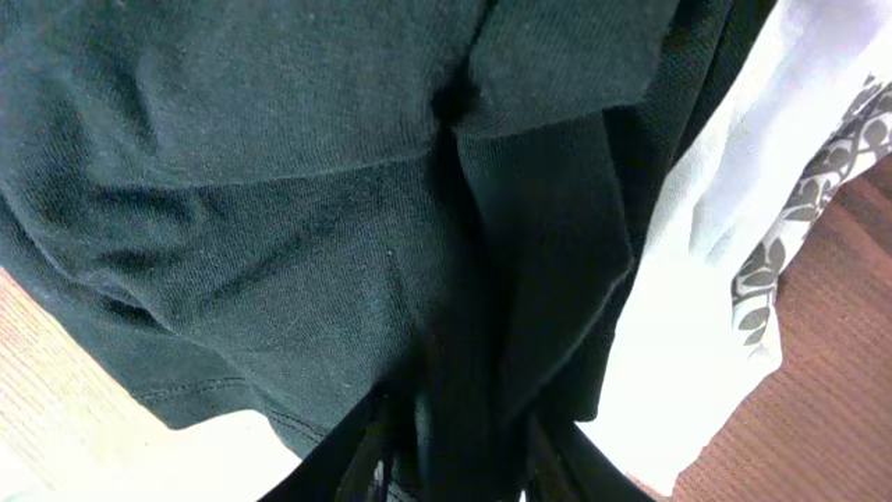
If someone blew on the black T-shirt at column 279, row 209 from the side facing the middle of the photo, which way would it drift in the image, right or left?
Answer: Left
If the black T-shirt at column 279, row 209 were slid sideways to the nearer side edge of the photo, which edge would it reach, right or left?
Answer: Left
